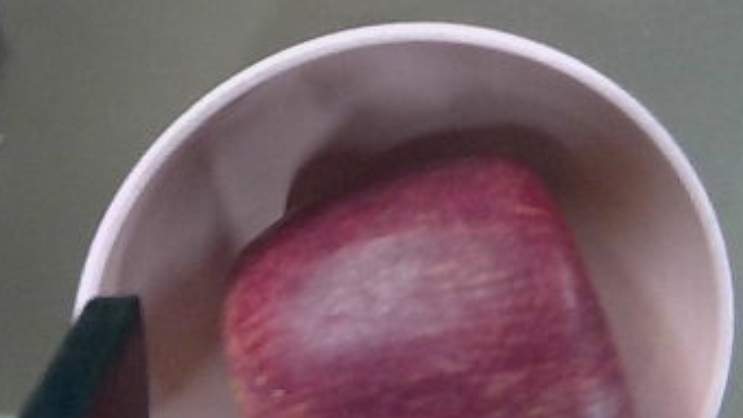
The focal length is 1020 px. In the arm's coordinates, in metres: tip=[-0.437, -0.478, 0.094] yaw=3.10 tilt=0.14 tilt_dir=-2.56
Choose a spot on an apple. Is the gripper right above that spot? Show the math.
Apple: at (431, 392)
Going straight down, the gripper lands at: (428, 291)
Gap right in the image ≈ 0.000 m
Gap up in the image ≈ -0.018 m
Image right, in the arm's axes = (cos(yaw), sin(yaw)) = (cos(3.10), sin(3.10)) = (-0.999, 0.042)
Image up, in the arm's axes = (-sin(yaw), cos(yaw)) = (-0.042, -0.999)
Move = gap right * image right + gap up * image up = 0.000 * (-0.999, 0.042) + (-0.018) * (-0.042, -0.999) = (0.001, 0.018) m
Target = tip + move = (-0.437, -0.478) + (0.001, 0.018) = (-0.436, -0.460) m
Length of the move = sqrt(0.001^2 + 0.018^2) = 0.018 m
Lined up (within 0.02 m)? 0.018 < 0.02, so yes
